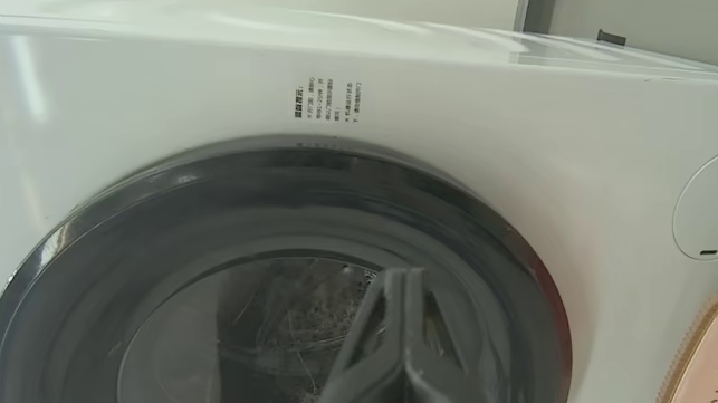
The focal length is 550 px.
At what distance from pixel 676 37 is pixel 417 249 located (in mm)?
509

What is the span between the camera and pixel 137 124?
1.365 ft

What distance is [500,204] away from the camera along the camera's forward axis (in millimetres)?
449

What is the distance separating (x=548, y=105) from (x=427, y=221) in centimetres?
13.3

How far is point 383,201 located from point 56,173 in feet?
0.769

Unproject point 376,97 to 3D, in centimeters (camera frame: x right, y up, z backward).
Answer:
(1.5, 7.6, -41.8)

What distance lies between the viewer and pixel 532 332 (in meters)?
0.452

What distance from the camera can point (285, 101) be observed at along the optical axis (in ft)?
1.365

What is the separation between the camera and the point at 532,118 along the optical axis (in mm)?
432

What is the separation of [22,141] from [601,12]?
2.720ft

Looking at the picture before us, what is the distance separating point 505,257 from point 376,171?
0.415 ft

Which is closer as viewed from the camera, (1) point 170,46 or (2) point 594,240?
(1) point 170,46

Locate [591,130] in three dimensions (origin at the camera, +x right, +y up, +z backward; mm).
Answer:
(191, 59, -437)

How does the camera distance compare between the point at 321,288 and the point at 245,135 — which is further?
the point at 321,288

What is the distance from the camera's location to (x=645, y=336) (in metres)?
0.509

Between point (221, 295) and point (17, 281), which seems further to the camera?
point (221, 295)

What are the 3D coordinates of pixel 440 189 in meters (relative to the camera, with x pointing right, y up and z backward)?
(0.063, 0.009, -0.417)

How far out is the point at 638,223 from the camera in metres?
0.467

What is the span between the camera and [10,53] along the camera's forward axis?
15.74 inches

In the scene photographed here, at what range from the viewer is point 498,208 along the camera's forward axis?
0.449 metres

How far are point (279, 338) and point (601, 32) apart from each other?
0.719m
